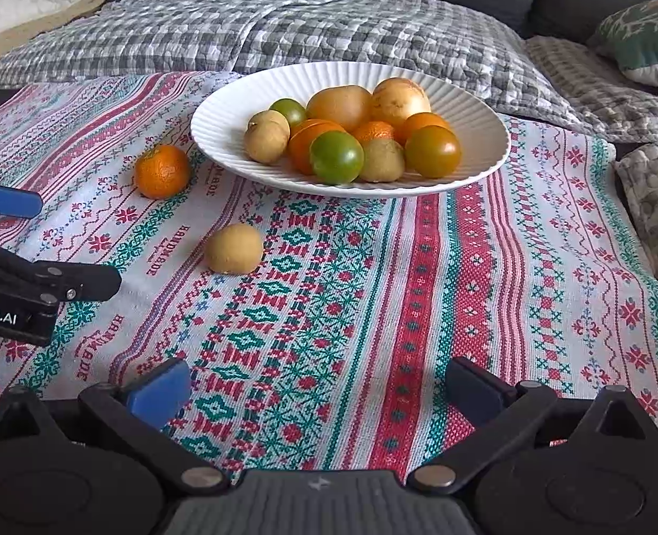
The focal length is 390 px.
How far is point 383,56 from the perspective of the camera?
0.357m

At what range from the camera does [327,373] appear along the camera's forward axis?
155mm

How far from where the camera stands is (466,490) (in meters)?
0.056

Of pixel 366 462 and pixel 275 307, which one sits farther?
pixel 275 307

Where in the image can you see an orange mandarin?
(161, 171)

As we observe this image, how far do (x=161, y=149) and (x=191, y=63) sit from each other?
23.3 centimetres

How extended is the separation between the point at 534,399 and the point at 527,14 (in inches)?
34.43

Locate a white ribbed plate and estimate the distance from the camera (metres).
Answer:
(226, 132), 0.245 metres

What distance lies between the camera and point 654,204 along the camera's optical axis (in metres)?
0.233

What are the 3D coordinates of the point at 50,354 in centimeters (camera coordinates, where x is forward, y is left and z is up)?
(15.4, 13.5, -4.2)

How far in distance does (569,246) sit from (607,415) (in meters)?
0.176

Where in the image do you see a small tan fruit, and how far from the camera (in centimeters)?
(234,256), 18.4 centimeters

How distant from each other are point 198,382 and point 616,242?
27.0 centimetres

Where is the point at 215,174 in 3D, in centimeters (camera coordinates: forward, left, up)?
(25.0, 7.5, 6.1)

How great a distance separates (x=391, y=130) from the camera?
22.4 cm

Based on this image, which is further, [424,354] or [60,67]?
[60,67]

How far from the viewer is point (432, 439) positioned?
0.441 feet

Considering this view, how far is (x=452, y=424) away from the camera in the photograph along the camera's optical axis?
0.452ft

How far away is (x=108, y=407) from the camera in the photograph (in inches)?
2.87

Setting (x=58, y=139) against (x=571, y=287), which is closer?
(x=571, y=287)
